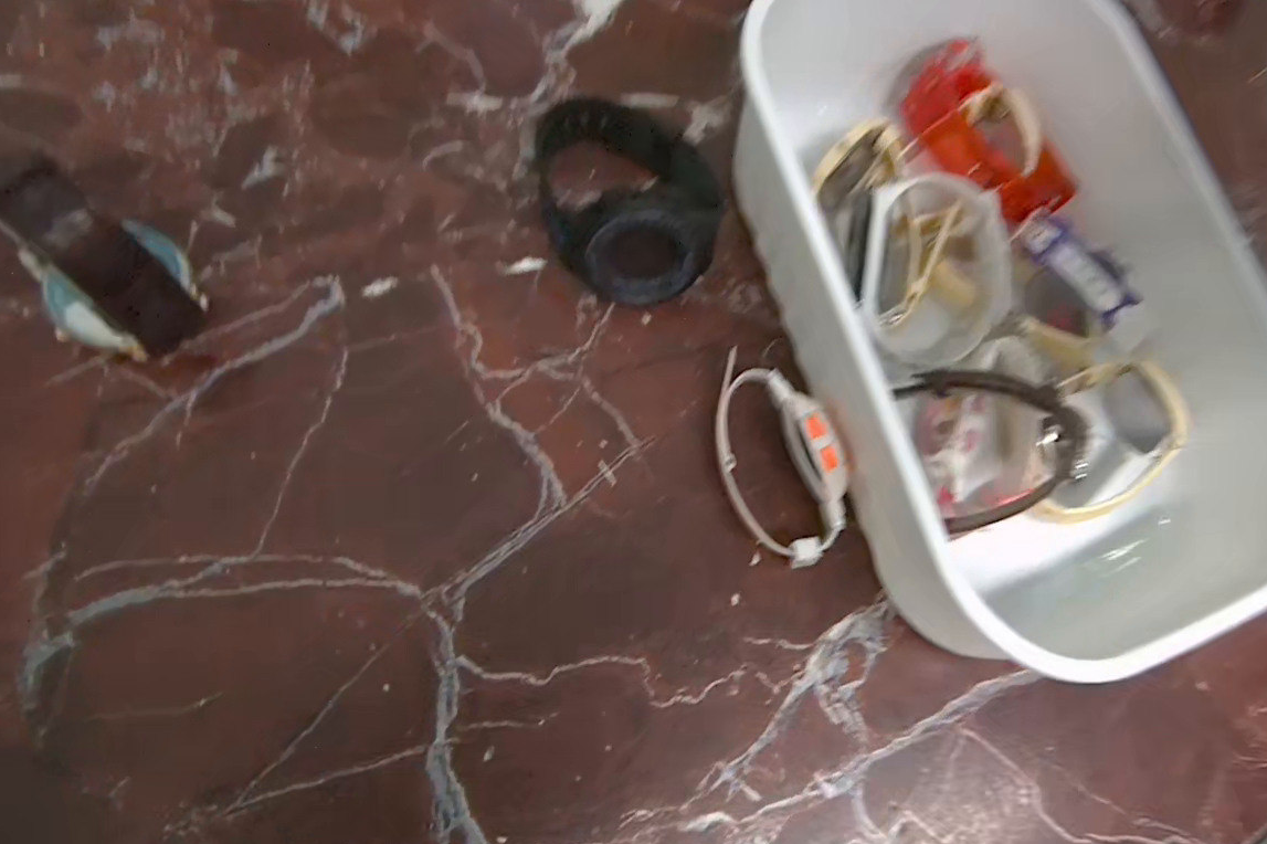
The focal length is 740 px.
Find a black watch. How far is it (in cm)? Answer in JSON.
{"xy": [631, 204], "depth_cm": 24.1}
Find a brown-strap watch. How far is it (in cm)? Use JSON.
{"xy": [90, 257], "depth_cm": 18.5}
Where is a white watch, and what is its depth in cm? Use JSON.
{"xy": [785, 456], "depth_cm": 27.7}
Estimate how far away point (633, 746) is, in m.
0.237
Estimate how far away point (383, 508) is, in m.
0.238
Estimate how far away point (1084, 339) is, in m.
0.292
